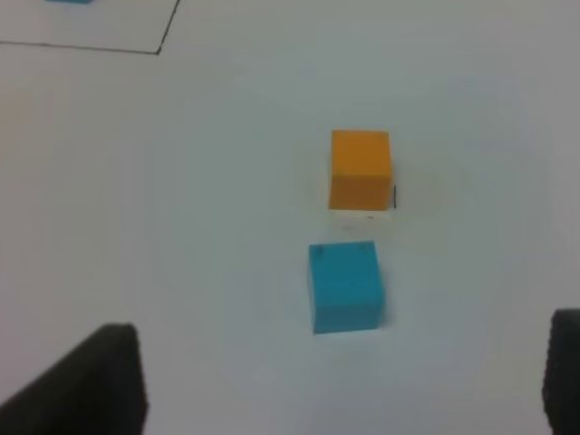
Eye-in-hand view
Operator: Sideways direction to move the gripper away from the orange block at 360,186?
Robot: left
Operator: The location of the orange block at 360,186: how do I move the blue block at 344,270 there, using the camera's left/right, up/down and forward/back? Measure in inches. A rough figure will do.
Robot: 1 right, 2 up, 2 forward
